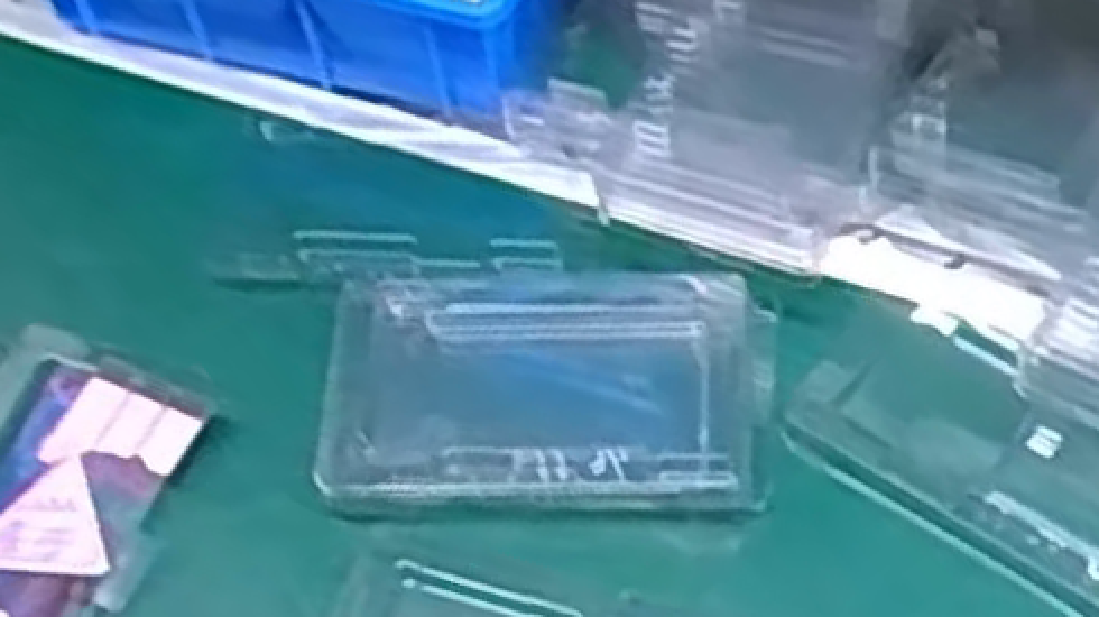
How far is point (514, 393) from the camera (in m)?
0.508
